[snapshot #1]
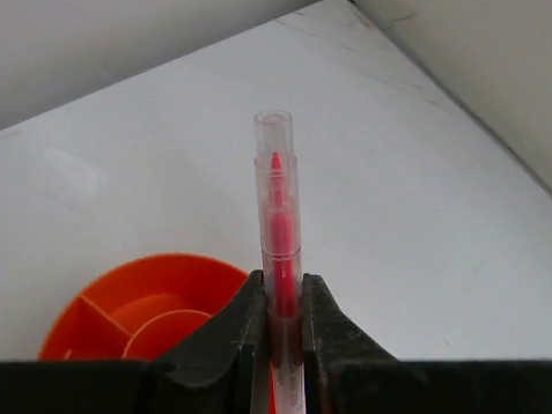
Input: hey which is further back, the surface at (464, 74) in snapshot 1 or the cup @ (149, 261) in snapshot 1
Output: the surface at (464, 74) in snapshot 1
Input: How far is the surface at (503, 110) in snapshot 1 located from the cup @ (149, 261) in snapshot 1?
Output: 48.9cm
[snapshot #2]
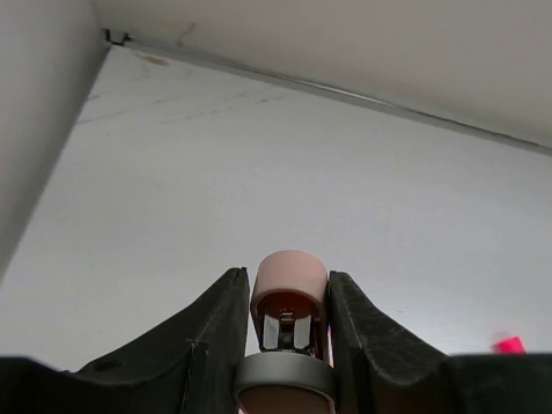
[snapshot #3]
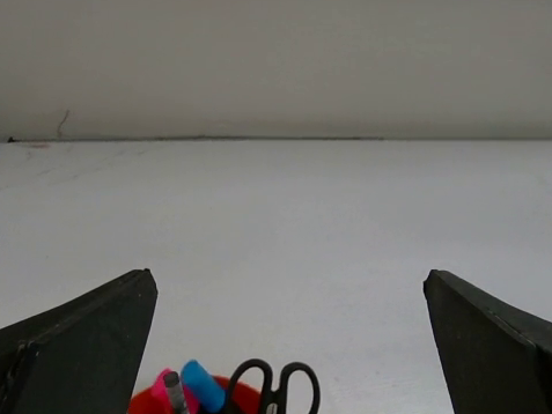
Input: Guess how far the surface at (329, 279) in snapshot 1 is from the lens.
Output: 41.1cm
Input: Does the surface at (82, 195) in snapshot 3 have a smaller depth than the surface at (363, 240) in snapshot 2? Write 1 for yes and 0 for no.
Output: 0
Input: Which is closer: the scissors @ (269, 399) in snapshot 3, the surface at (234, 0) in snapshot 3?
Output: the scissors @ (269, 399) in snapshot 3
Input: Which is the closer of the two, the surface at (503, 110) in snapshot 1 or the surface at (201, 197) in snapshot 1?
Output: the surface at (201, 197) in snapshot 1
